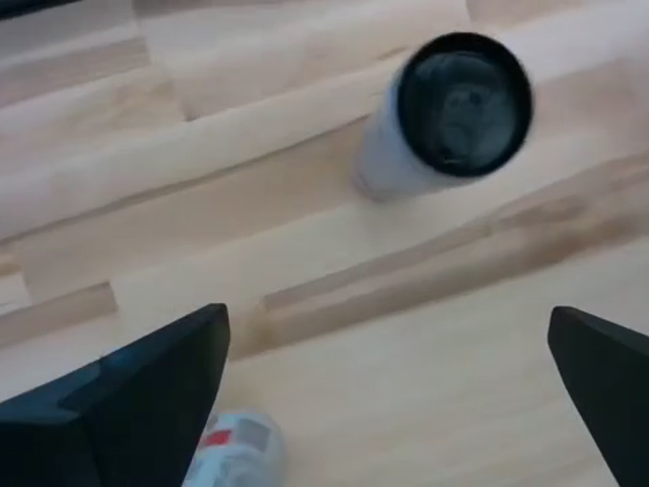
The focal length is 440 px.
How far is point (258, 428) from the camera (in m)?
0.247
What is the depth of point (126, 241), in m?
0.303
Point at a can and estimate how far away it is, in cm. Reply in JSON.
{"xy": [448, 127], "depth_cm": 16.9}
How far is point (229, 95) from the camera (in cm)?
30.7
